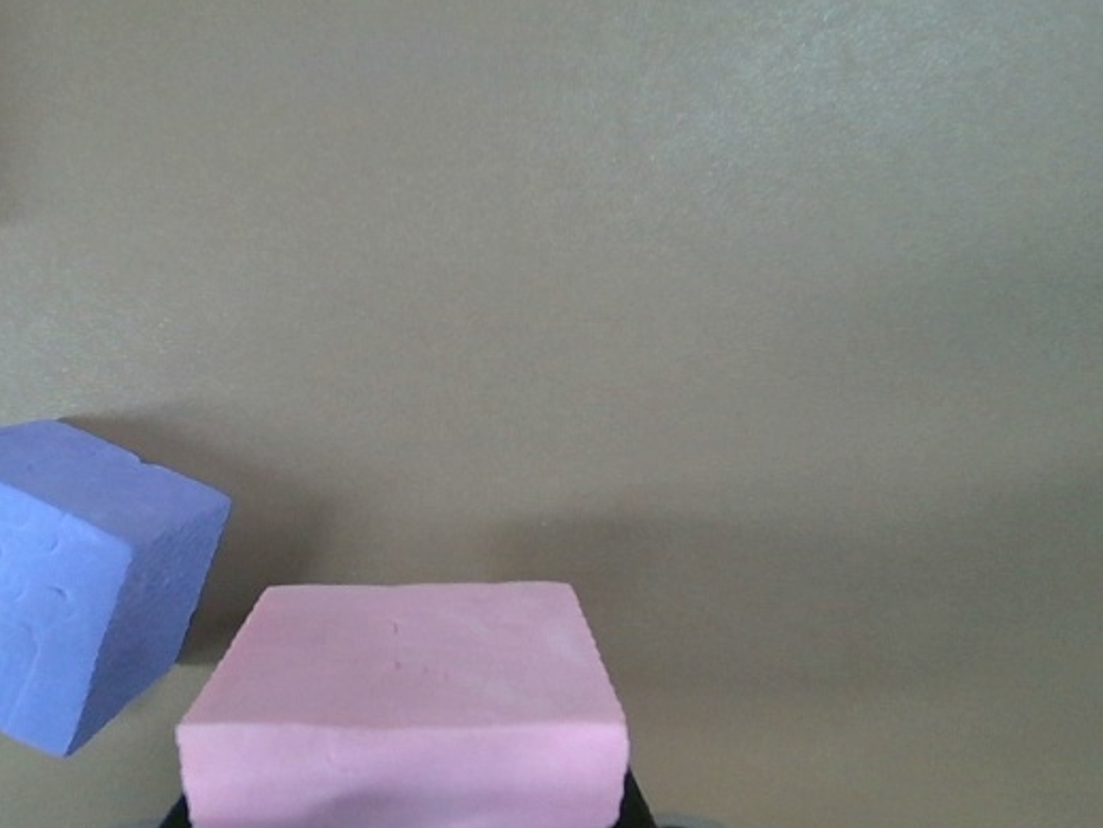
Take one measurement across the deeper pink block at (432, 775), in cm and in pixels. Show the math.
Actual span ≈ 6.2 cm
Endpoints: (184, 775), (622, 775)
Span in pixels = 622 - 184 = 438 px
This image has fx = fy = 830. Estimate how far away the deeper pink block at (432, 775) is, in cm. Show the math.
Distance from the camera = focal length * actual span / span in pixels = 830 * 6.2 / 438 = 11.7 cm
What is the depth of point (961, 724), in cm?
23.9
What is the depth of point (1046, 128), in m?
0.212
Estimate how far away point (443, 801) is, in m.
0.115
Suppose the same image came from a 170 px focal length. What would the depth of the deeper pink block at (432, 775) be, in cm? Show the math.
Distance from the camera = focal length * actual span / span in pixels = 170 * 6.2 / 438 = 2.4 cm
